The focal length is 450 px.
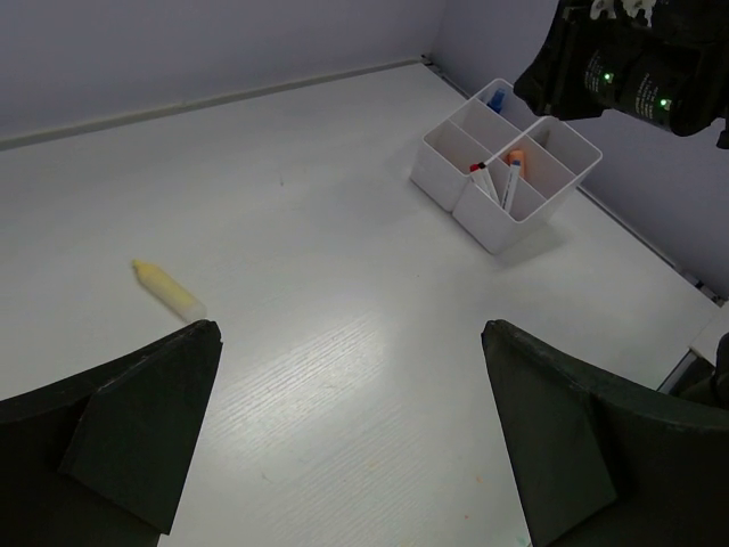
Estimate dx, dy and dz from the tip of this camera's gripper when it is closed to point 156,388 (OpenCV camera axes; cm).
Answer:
(-4.6, 1.0, -4.1)

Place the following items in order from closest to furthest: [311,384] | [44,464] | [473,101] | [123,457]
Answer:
1. [44,464]
2. [123,457]
3. [311,384]
4. [473,101]

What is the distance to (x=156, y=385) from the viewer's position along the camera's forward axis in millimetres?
108

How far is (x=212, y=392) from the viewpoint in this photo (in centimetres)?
42.0

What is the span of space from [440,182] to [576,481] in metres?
0.581

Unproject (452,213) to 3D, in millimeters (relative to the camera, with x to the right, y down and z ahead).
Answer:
(124, -96, 650)

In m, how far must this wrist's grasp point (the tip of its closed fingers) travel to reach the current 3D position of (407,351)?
0.358

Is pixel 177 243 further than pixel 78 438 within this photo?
Yes

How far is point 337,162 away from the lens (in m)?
0.664

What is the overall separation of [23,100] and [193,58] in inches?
8.67

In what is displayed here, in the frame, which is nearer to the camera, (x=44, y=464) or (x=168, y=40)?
(x=44, y=464)

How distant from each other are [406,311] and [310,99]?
1.394 feet

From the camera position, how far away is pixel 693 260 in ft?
2.398

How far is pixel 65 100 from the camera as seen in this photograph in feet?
1.881

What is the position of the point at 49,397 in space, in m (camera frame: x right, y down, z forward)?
(-0.061, 0.022, 0.084)

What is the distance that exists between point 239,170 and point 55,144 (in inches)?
8.94

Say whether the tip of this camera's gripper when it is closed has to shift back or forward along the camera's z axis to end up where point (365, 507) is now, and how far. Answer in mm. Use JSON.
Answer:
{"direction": "forward", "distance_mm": 243}

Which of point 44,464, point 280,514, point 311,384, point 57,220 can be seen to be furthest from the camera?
point 57,220

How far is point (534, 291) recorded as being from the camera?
1.970ft

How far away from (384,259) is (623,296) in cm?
35.5

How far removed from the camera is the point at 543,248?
656 mm

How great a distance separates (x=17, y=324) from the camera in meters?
0.414

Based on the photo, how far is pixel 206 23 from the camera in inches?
24.24

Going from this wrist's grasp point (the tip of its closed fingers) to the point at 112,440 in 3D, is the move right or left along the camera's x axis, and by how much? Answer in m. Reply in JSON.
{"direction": "left", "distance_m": 0.046}

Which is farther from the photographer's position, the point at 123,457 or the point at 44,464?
the point at 123,457

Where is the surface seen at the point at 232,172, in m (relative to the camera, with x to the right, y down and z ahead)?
(-0.182, -0.145, 0.601)

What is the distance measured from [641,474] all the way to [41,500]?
0.307 ft
